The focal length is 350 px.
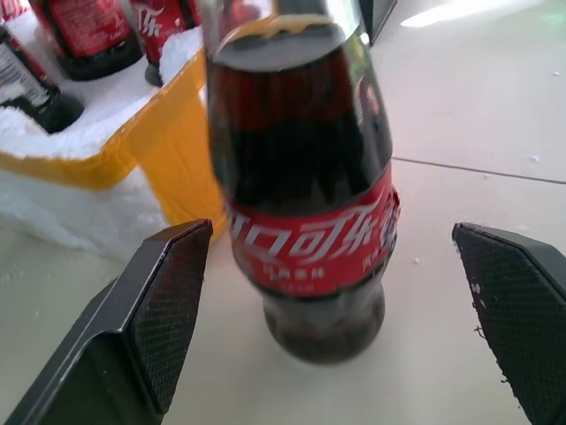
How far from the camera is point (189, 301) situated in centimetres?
8.3

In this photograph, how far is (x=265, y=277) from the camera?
10.8 centimetres

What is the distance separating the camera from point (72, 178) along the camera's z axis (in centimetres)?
14.1

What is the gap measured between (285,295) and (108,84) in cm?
21.7

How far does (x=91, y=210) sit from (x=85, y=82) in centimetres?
13.2

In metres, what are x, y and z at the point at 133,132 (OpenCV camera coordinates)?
(-0.060, -0.033, 0.143)

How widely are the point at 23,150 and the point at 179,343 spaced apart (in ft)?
0.411

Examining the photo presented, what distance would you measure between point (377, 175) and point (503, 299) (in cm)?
4.1

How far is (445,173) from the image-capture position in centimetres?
23.6

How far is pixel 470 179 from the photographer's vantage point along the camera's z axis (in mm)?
230

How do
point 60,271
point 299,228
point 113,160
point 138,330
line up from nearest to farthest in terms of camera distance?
1. point 138,330
2. point 299,228
3. point 113,160
4. point 60,271

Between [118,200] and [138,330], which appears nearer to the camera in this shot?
[138,330]

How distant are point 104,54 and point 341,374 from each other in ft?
0.829

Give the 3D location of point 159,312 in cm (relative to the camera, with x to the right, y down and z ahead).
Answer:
(-2.3, 1.9, 6.6)

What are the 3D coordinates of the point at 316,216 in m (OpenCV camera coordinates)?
(0.010, 0.001, 0.089)

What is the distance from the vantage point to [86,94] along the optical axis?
0.241 meters

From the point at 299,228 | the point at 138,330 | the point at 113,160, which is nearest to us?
the point at 138,330

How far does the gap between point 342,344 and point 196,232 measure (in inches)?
4.12

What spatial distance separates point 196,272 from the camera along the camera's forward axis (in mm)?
89

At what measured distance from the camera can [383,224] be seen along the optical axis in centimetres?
10.3

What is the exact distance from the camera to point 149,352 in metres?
0.062

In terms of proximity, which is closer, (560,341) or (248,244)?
(560,341)

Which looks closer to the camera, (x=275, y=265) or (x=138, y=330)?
(x=138, y=330)
